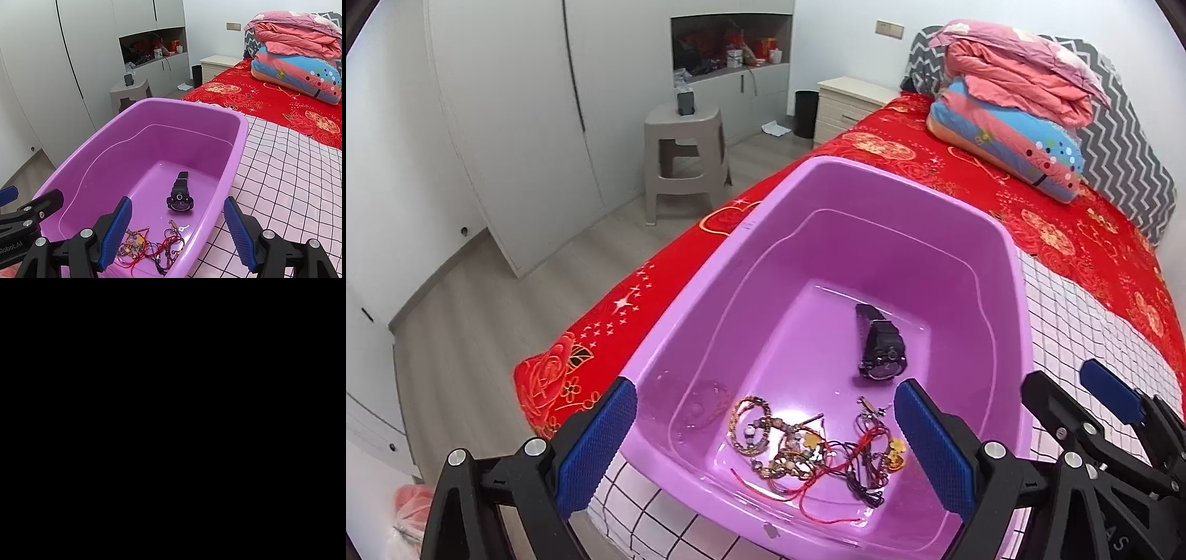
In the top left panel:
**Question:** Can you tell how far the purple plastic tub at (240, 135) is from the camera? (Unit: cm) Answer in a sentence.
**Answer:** From the viewpoint of this photo, the purple plastic tub at (240, 135) is 24.0 centimeters away.

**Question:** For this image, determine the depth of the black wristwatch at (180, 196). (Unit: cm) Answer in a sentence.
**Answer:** The black wristwatch at (180, 196) has a depth from the camera of 31.2 centimeters.

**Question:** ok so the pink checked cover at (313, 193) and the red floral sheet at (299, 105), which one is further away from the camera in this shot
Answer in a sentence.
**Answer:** In terms of distance to the camera, between the pink checked cover at (313, 193) and the red floral sheet at (299, 105) the larger belongs to the red floral sheet.

